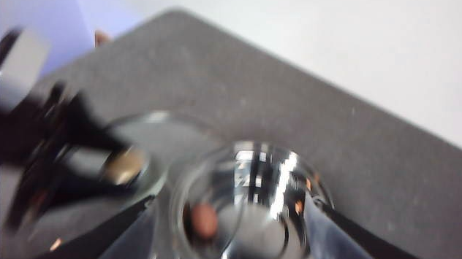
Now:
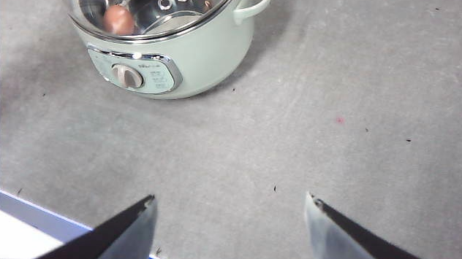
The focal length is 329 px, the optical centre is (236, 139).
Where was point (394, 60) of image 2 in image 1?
out of view
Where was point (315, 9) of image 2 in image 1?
hidden
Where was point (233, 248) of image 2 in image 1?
out of view
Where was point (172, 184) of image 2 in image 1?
out of view
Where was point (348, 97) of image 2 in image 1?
out of view
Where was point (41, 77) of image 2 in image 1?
hidden
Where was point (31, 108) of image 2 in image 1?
out of view
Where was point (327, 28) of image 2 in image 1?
out of view
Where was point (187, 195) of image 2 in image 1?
out of view
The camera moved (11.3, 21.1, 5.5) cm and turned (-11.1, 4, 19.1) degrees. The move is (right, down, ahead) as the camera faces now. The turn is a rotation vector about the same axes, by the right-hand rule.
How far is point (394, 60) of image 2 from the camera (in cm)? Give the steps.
Match in image 1: out of view, so can't triangulate
Estimated depth ≈ 48.5 cm
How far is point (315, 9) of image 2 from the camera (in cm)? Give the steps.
Match in image 1: hidden, so can't triangulate
Estimated depth ≈ 54.5 cm
